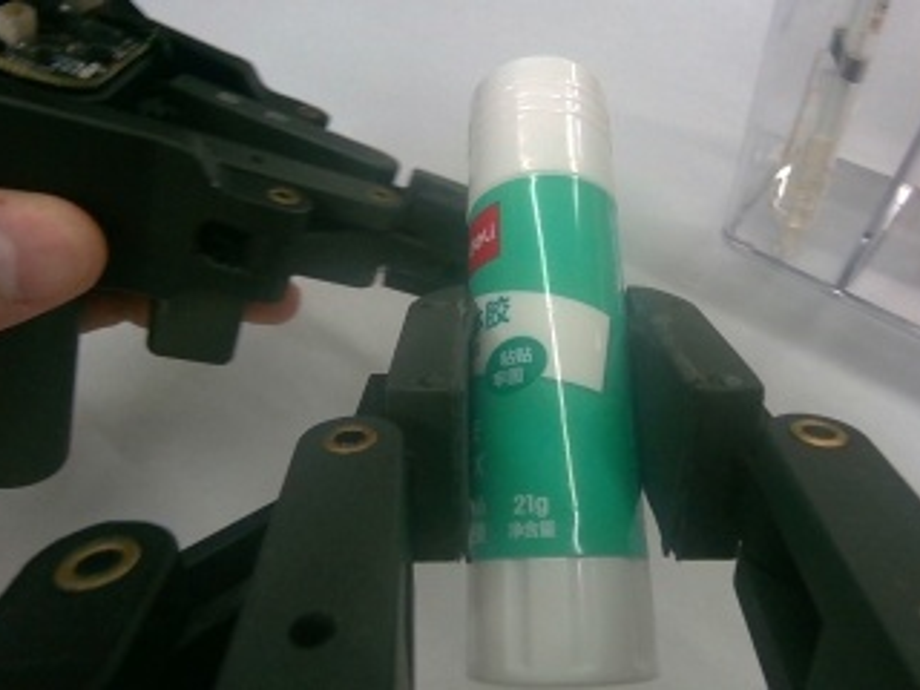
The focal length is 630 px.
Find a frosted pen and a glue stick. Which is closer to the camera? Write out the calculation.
Frosted pen: pixel (809, 150), depth ~ 16.9 cm
Glue stick: pixel (559, 579), depth ~ 7.9 cm
Compare the depths: 7.9 < 16.9
Closer to the camera: glue stick
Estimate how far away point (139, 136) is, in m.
0.101
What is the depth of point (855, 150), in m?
0.185
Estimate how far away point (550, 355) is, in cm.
9.1
